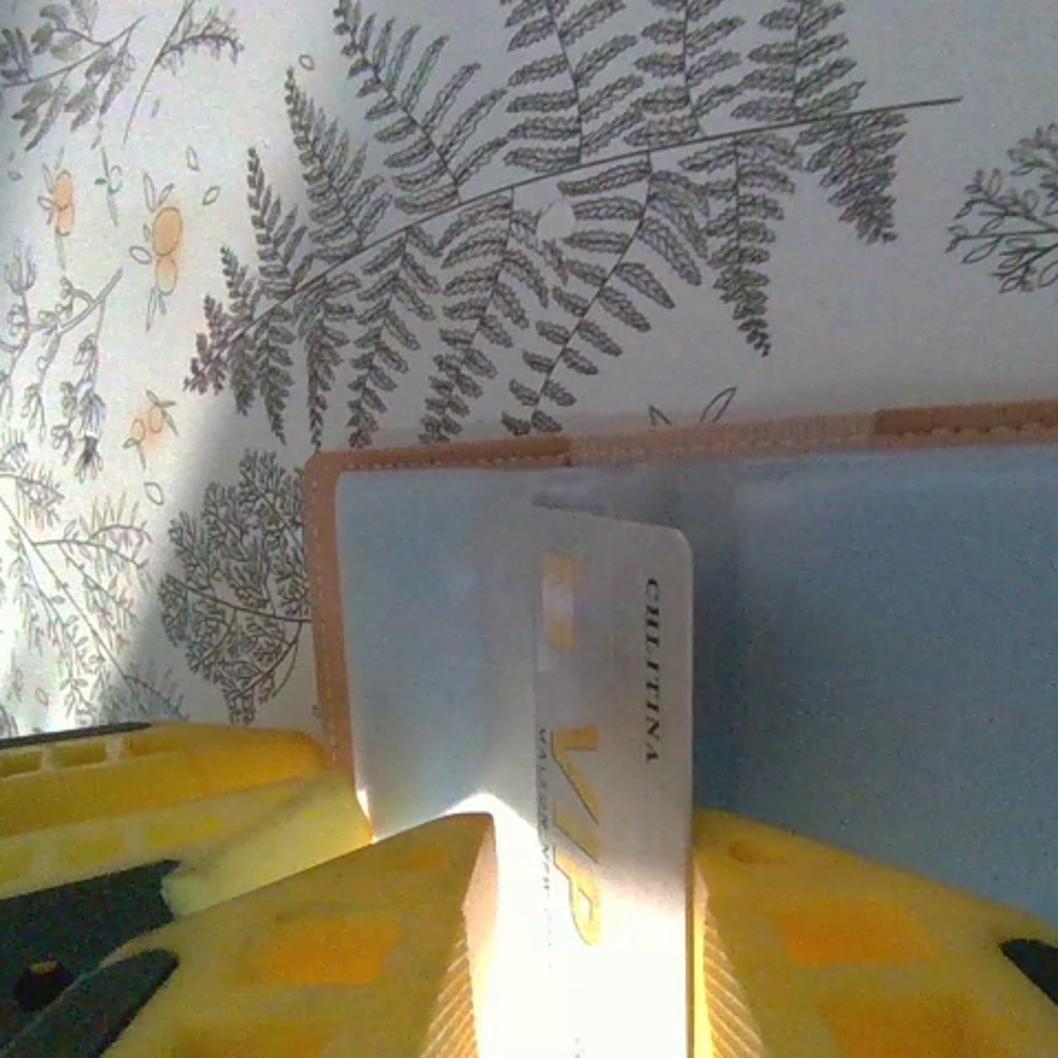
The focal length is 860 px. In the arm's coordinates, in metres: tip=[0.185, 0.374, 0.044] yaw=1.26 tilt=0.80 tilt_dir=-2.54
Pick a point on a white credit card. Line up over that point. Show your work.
White credit card: at (594, 594)
Where the gripper would land: (623, 837)
Gap right in the image ~ -0.003 m
Gap up in the image ~ 0.027 m
Image right, in the arm's axes = (cos(yaw), sin(yaw)) = (cos(1.26), sin(1.26)) = (0.306, 0.952)
Image up, in the arm's axes = (-sin(yaw), cos(yaw)) = (-0.952, 0.306)
Move = gap right * image right + gap up * image up = -0.003 * (0.306, 0.952) + 0.027 * (-0.952, 0.306) = (-0.027, 0.005) m
Target = tip + move = (0.185, 0.374) + (-0.027, 0.005) = (0.158, 0.379) m
Length of the move = sqrt((-0.027)**2 + 0.005**2) = 0.027 m
Lined up before moving (within 0.02 m)? 0.027 >= 0.02, so no
